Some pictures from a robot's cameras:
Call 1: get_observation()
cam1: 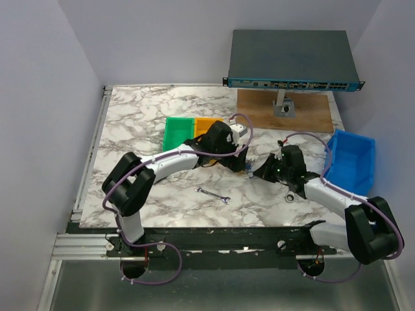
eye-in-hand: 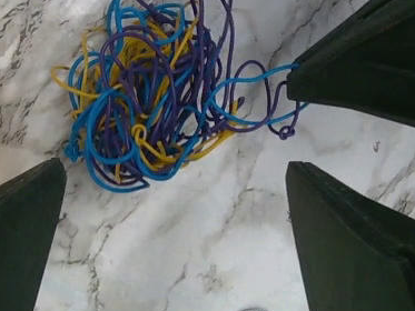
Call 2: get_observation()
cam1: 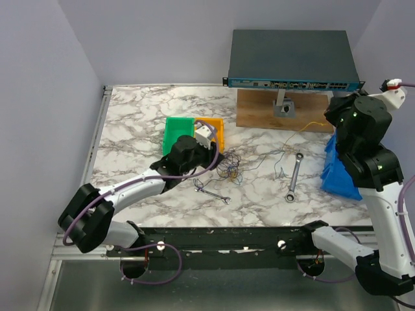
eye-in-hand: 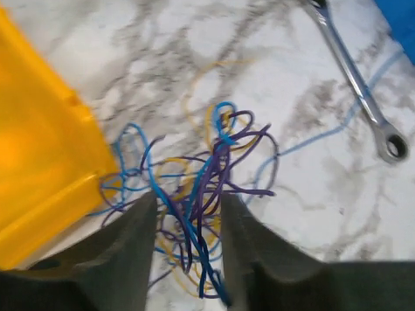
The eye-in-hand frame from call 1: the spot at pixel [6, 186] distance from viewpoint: 11.6 cm.
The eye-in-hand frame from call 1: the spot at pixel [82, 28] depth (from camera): 20.5 cm.
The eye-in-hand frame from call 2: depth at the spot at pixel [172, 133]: 31.5 cm.
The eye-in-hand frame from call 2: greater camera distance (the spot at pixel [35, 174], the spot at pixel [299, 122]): The spot at pixel [299, 122].
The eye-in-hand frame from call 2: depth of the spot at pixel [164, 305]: 26.5 cm.
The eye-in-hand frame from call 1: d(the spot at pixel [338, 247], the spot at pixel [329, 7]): 18.3 cm.
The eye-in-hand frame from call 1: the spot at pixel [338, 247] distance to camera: 11.0 cm.
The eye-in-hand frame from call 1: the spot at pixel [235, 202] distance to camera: 24.6 cm.
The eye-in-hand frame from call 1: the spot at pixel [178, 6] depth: 21.7 cm.
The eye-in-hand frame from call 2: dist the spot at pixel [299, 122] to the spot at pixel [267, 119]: 3.7 cm.
